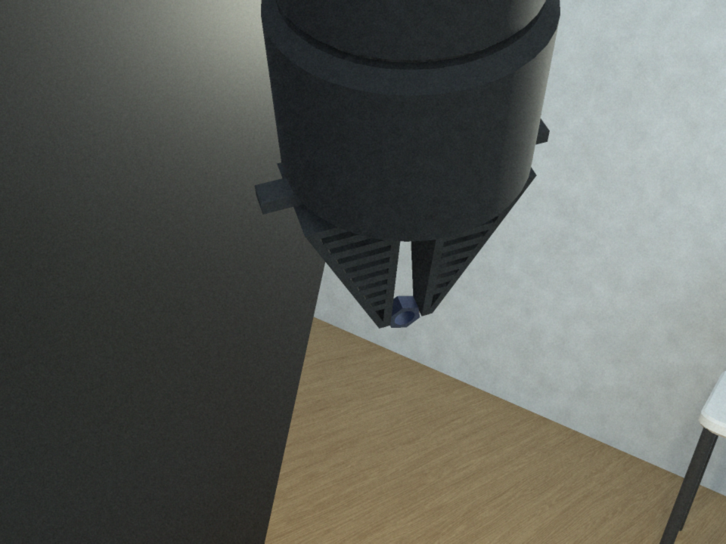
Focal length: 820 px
How far does pixel (458, 239) lie from the point of view of this shot (centimeters)? Number only.
29.6
How far does pixel (315, 52) lie from the point of view of this shot (centimeters)? Number only.
20.5
How far does the nut at (404, 311) lie from the point of view of this shot (centimeters)? Number only.
33.4
How far does pixel (424, 0) lie from the point of view of this shot (centimeters)? Number only.
18.3
How far does pixel (697, 258) lie from the point of view of this shot (centimeters)? Number only.
237.3
